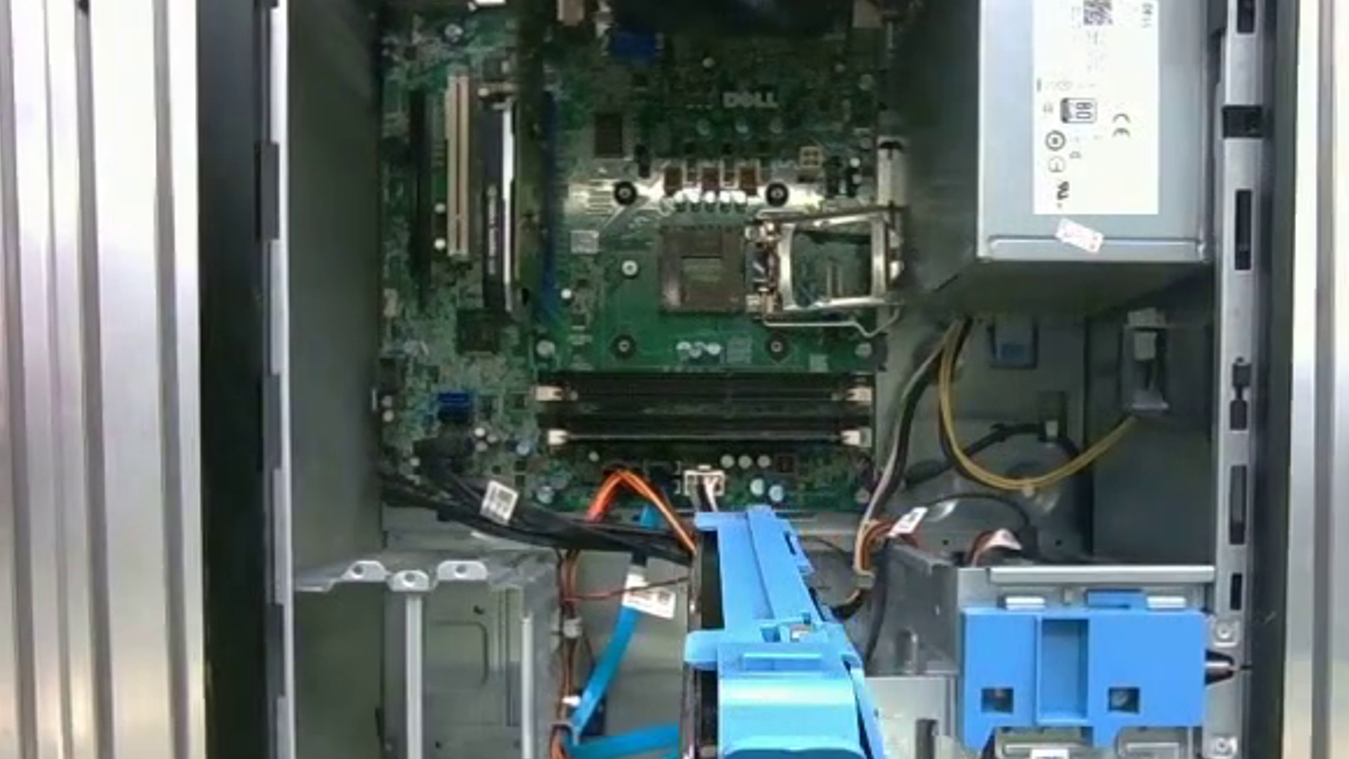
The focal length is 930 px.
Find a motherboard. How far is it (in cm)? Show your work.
Position in the image: (639, 229)
Edges: (385, 258), (892, 265)
Apparent size = √((892 - 385)² + (265 - 258)²) = 507 px
Physical size ≈ 24.7 cm
Distance from the camera = focal length × physical size / apparent size = 930 × 24.7 / 507 = 45.3 cm
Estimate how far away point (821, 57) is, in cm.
45.2
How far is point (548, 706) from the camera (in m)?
0.369
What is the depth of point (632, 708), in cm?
47.9
